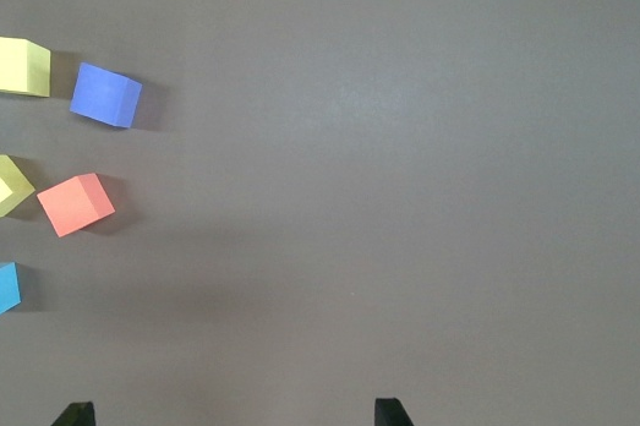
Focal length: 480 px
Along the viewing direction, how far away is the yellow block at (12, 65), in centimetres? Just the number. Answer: 56.3
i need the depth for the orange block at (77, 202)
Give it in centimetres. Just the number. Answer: 59.1
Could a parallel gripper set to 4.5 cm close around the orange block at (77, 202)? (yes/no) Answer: no
